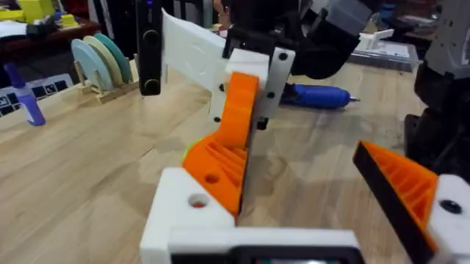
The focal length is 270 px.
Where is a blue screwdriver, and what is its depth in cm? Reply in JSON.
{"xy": [316, 95], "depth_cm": 54.6}
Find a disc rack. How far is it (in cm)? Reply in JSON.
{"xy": [103, 62], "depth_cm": 53.2}
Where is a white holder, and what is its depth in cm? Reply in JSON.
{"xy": [107, 94], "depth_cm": 57.0}
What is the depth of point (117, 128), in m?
0.497
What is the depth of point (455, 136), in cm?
36.3
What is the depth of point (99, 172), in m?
0.405
